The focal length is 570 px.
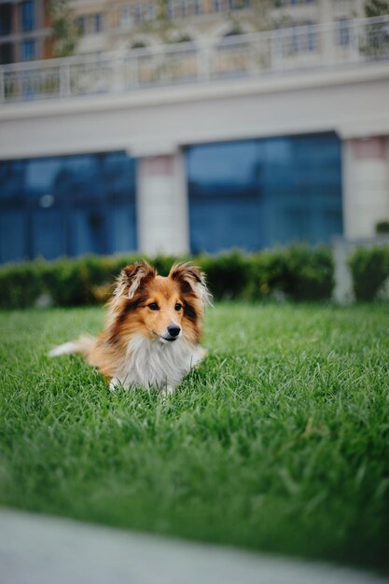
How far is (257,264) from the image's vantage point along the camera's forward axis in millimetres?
6992

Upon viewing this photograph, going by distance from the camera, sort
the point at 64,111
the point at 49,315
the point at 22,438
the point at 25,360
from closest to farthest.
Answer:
the point at 22,438, the point at 25,360, the point at 49,315, the point at 64,111

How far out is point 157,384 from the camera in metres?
2.88

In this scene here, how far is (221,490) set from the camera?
165 cm

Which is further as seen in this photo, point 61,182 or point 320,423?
point 61,182

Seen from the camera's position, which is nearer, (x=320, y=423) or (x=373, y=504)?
(x=373, y=504)

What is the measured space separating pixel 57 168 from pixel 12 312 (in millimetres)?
2625

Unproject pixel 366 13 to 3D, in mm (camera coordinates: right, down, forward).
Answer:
(1602, -2599, 5309)

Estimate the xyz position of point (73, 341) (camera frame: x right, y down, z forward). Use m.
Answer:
(-0.85, 0.35, 3.99)

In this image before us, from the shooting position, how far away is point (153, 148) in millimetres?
8938

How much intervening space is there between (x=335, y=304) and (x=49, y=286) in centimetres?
365

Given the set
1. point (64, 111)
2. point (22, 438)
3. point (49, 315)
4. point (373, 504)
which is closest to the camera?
point (373, 504)

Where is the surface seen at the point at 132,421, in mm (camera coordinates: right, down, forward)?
(-241, 507, 2230)

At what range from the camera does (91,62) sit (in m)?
7.55

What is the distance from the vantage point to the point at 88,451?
1.99 metres

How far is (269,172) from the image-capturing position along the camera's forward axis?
27.6 ft

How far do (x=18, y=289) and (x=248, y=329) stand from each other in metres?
3.95

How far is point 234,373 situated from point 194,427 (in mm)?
965

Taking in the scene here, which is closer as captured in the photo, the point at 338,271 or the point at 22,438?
the point at 22,438

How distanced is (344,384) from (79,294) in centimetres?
515

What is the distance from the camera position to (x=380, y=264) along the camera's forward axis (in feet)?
20.8

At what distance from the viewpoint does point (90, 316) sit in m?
5.95

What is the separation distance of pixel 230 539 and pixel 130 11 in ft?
21.9
